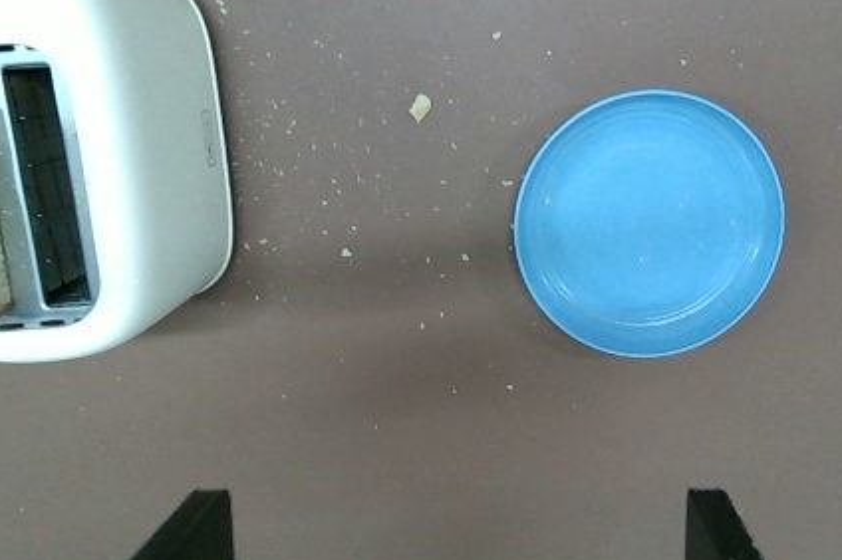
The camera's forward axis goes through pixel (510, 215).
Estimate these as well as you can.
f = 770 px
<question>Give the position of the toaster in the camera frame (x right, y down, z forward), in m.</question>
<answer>(-0.220, -0.084, 0.393)</answer>
